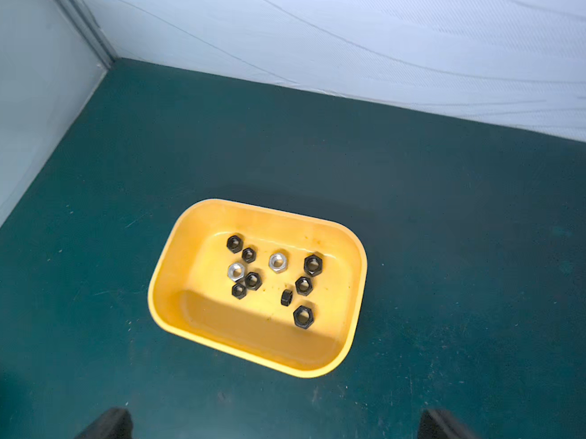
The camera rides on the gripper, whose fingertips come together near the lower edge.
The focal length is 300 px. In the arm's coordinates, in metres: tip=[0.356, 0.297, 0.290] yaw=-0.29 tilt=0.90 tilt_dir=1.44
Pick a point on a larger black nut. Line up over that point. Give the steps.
Larger black nut: pixel (303, 282)
Going straight down, the gripper lands at: (316, 410)
Offset right in the image ≈ -0.009 m
Offset up in the image ≈ 0.143 m
Image right, in the arm's axes = (cos(yaw), sin(yaw)) = (cos(-0.29), sin(-0.29)) = (0.958, -0.286)
Image up, in the arm's axes = (-sin(yaw), cos(yaw)) = (0.286, 0.958)
Move = offset right * image right + offset up * image up = -0.009 * (0.958, -0.286) + 0.143 * (0.286, 0.958) = (0.032, 0.140) m
New position = tip + move = (0.356, 0.297) + (0.032, 0.140) = (0.388, 0.437) m
Length of the move = sqrt(0.032^2 + 0.140^2) = 0.144 m
Already lined up (within 0.02 m)? 0.144 >= 0.02, so no
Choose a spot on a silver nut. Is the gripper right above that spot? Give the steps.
Silver nut: pixel (276, 259)
Going straight down, the gripper lands at: (316, 410)
Offset right in the image ≈ -0.045 m
Offset up in the image ≈ 0.175 m
Image right, in the arm's axes = (cos(yaw), sin(yaw)) = (cos(-0.29), sin(-0.29)) = (0.958, -0.286)
Image up, in the arm's axes = (-sin(yaw), cos(yaw)) = (0.286, 0.958)
Move = offset right * image right + offset up * image up = -0.045 * (0.958, -0.286) + 0.175 * (0.286, 0.958) = (0.007, 0.181) m
New position = tip + move = (0.356, 0.297) + (0.007, 0.181) = (0.363, 0.478) m
Length of the move = sqrt(0.007^2 + 0.181^2) = 0.181 m
Lined up (within 0.02 m)? 0.181 >= 0.02, so no
